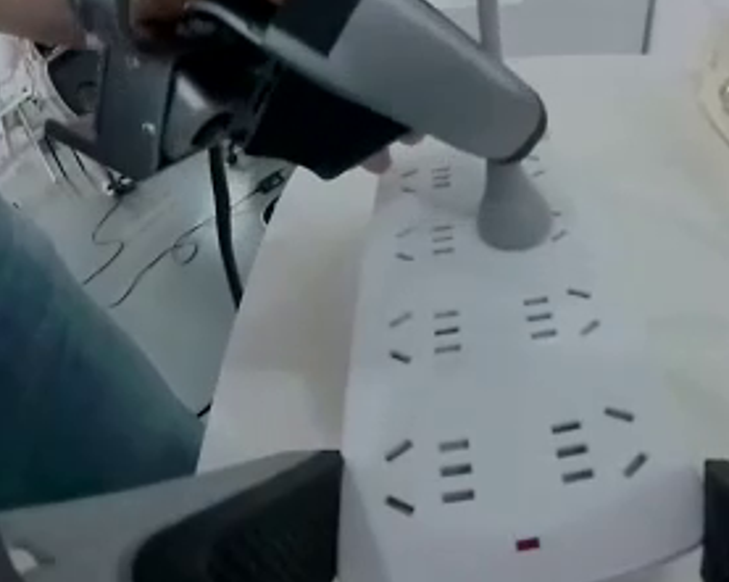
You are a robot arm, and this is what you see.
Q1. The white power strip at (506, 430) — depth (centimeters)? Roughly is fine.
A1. Somewhere near 9 cm.

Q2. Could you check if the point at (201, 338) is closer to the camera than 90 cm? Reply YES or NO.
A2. NO

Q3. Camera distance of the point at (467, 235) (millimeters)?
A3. 120 mm.

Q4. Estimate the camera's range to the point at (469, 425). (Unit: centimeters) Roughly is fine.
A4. Estimated at 9 cm.

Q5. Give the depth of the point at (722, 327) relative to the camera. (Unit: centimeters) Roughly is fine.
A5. That's 11 cm.

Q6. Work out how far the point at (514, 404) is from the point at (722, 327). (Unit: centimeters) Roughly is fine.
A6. About 10 cm.

